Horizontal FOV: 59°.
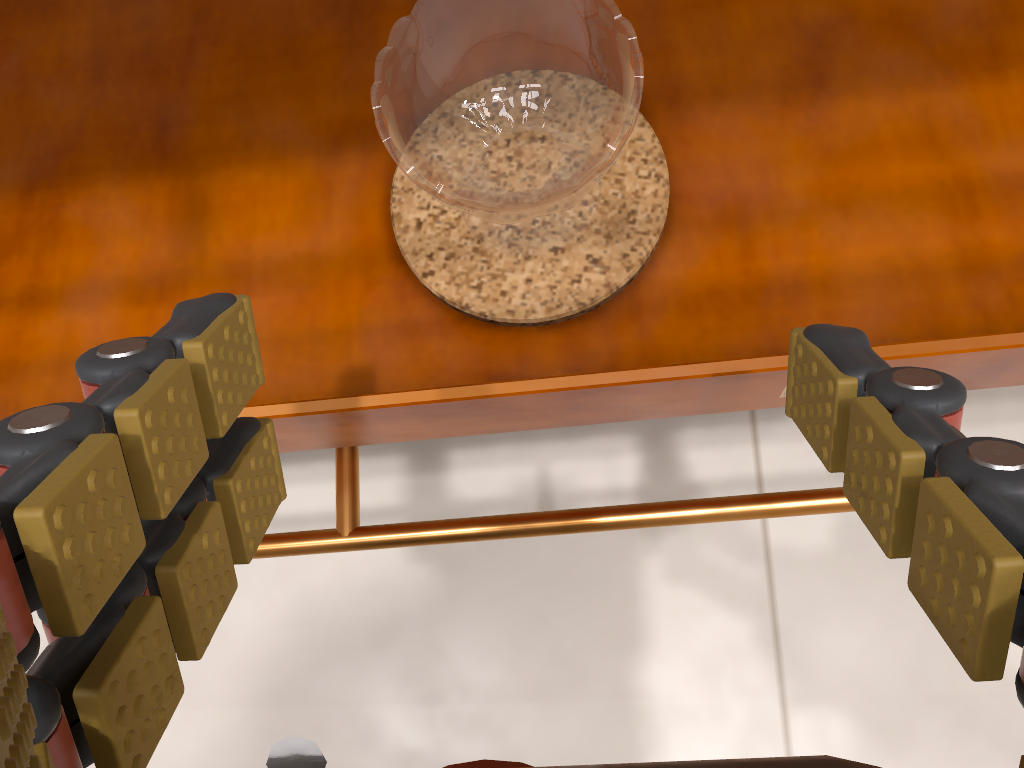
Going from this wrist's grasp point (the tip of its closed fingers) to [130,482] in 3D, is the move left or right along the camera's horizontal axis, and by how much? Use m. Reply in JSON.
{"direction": "left", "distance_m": 0.058}

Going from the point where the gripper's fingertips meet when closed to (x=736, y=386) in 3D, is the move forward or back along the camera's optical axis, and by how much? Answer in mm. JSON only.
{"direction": "forward", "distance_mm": 115}

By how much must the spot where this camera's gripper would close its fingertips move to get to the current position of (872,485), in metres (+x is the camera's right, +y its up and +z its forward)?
(0.052, -0.010, -0.032)

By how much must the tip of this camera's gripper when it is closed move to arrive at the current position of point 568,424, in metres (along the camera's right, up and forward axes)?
(0.017, -0.009, 0.148)

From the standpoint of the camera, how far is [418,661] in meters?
0.54

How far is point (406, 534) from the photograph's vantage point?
1.043 ft

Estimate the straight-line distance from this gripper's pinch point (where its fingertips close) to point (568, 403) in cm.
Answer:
12.2

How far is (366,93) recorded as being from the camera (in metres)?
0.35

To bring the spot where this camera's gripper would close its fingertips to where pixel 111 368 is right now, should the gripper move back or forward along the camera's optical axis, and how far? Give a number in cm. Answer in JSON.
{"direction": "back", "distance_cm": 2.9}

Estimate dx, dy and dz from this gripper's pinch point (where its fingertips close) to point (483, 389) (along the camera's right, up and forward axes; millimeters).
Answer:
(-11, 3, 110)

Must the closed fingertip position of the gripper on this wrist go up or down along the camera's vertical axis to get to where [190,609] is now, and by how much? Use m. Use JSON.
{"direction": "down", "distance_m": 0.030}

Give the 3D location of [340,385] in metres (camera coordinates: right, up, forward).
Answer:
(-0.060, -0.001, 0.318)

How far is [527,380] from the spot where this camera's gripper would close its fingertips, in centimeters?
10.9

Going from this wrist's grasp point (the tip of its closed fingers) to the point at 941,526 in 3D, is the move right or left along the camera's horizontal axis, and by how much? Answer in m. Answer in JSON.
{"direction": "right", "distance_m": 0.051}

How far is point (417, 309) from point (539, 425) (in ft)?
0.20

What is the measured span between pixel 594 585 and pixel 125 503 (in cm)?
44.8

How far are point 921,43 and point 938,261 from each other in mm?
85

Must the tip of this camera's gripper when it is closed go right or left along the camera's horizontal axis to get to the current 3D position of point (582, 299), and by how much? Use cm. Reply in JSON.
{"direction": "right", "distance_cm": 2.1}

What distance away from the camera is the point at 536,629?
1.775 ft

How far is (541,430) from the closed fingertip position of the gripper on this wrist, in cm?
40.6
